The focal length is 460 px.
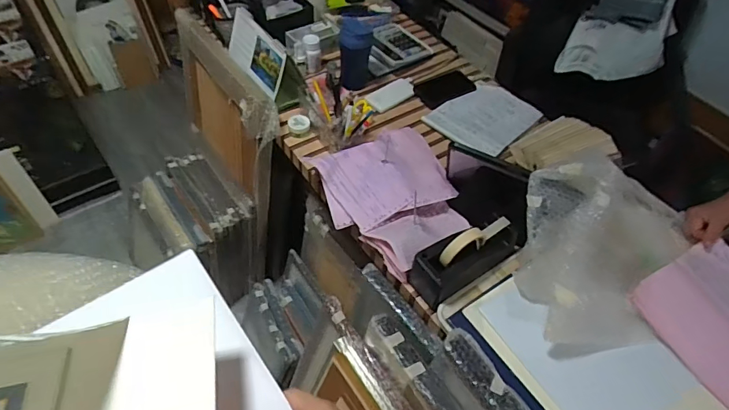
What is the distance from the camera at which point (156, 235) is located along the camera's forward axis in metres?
1.375

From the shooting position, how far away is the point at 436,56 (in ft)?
4.310

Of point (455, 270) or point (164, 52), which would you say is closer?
point (455, 270)

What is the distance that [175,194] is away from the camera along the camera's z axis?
1.375 m

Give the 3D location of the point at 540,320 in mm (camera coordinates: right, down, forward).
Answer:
(281, 183, 730)

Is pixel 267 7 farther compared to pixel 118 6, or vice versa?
pixel 118 6

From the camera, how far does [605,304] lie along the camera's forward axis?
81.8 cm

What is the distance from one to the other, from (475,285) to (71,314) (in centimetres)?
60.7

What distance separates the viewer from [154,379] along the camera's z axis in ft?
1.252

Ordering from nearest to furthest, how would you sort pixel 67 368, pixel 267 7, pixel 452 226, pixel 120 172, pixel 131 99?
pixel 67 368
pixel 452 226
pixel 267 7
pixel 120 172
pixel 131 99

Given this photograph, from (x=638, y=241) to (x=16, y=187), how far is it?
71.10 inches

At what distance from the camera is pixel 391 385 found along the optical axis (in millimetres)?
803

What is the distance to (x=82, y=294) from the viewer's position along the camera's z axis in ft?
1.671

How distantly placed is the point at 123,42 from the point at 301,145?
158.0cm

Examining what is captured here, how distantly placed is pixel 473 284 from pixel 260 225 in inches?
28.62

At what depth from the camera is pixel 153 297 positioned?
474 millimetres

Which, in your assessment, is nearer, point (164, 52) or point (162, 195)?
point (162, 195)

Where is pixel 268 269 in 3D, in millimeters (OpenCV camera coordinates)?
(-317, 215, 1520)

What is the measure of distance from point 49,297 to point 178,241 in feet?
2.567

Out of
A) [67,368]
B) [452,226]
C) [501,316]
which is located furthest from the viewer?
[452,226]

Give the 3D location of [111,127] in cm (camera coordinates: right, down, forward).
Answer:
(-116.8, -35.9, 211.8)

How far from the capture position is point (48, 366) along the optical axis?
397 millimetres

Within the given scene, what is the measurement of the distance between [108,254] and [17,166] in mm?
449
